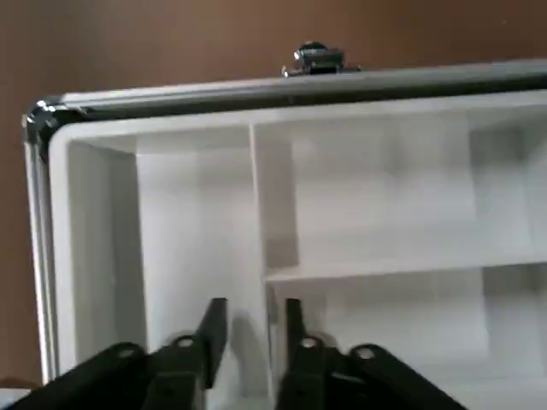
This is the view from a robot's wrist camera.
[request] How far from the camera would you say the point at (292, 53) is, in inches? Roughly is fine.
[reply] 10 inches.
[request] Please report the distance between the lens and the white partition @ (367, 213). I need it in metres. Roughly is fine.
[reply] 0.16 metres.
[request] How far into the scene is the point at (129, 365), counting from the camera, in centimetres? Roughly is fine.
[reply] 10 centimetres.
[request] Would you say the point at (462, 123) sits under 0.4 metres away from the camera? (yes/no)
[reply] Yes.
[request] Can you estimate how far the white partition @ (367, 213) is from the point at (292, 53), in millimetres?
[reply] 153 millimetres.
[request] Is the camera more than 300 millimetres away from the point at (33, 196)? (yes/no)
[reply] No.
